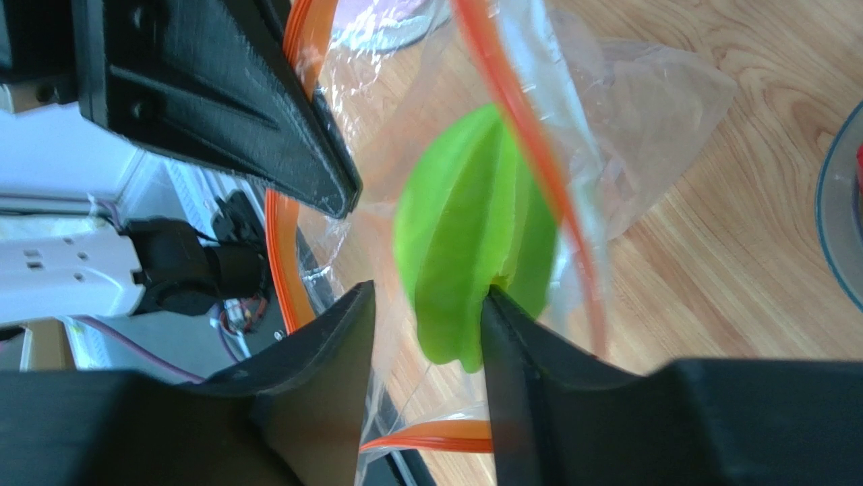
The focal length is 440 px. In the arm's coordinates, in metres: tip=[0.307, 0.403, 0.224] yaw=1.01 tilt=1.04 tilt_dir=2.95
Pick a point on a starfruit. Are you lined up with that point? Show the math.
Starfruit: pixel (466, 244)
Where the gripper would land, going straight down: (570, 276)
Offset right in the image ≈ 0.024 m (measured parallel to the ground, though from here the point appears left of the landing spot)
Offset up in the image ≈ 0.015 m
Image right, in the arm's axes = (cos(yaw), sin(yaw)) = (cos(1.01), sin(1.01)) = (0.532, 0.847)
Image up, in the arm's axes = (-sin(yaw), cos(yaw)) = (-0.847, 0.532)
Move = offset right × image right + offset up × image up = 0.024 × (0.532, 0.847) + 0.015 × (-0.847, 0.532) = (0.000, 0.028) m
Goal = tip + move = (0.307, 0.403) + (0.000, 0.028) = (0.307, 0.431) m
Length of the move = √(0.000² + 0.028²) = 0.028 m
Lined up (within 0.02 m)? 0.028 ≥ 0.02, so no
